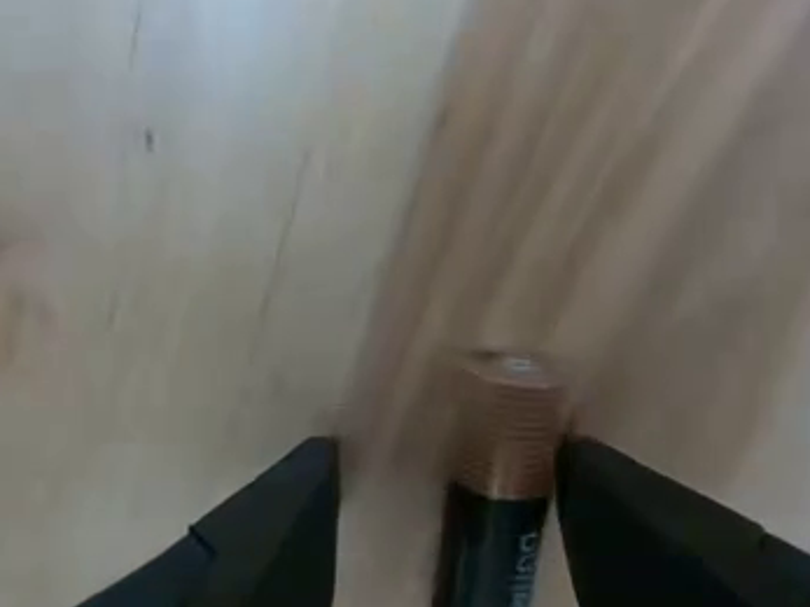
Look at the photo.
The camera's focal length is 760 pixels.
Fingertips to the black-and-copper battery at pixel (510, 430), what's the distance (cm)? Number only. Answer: 1.3
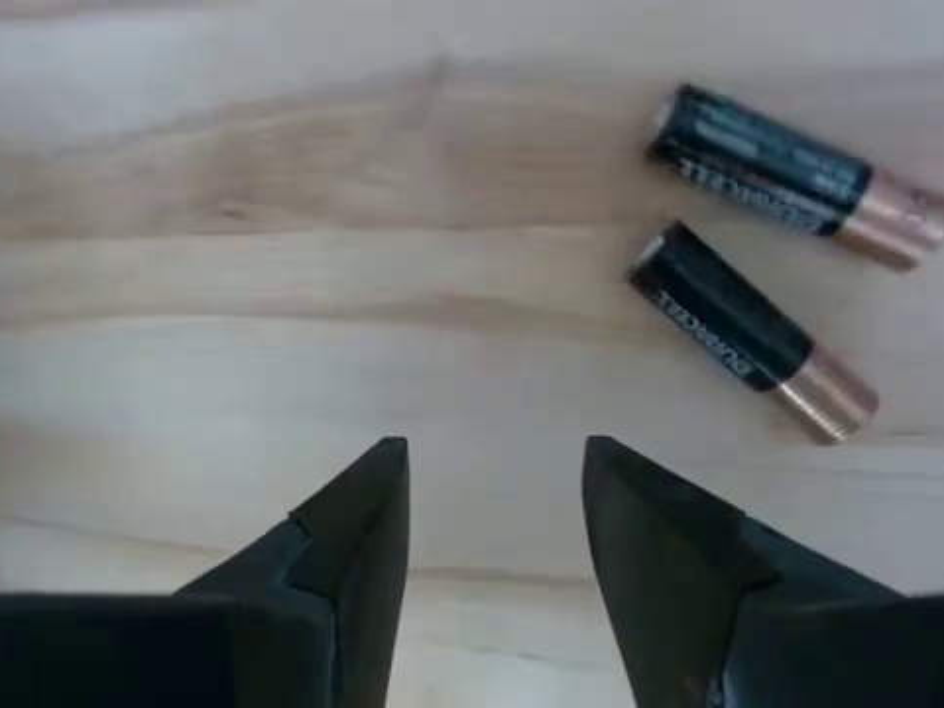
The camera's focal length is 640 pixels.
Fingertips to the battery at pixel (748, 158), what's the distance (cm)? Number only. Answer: 6.7
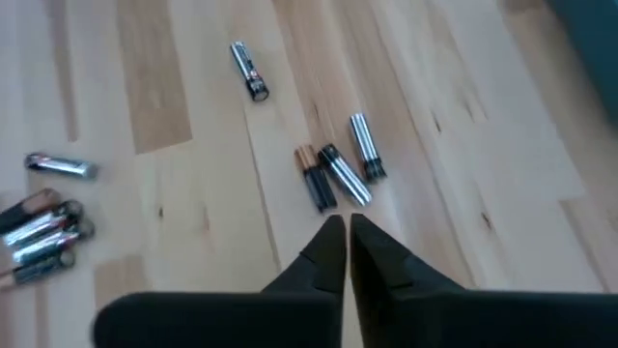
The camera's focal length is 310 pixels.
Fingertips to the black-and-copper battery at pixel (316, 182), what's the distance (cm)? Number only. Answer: 11.0
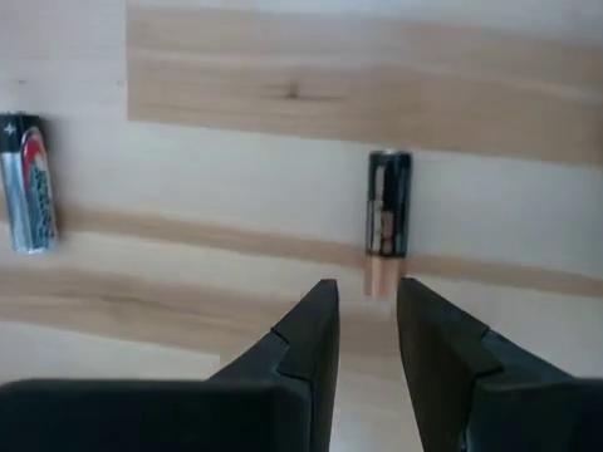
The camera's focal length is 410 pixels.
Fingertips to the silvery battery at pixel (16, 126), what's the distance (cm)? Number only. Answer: 13.3
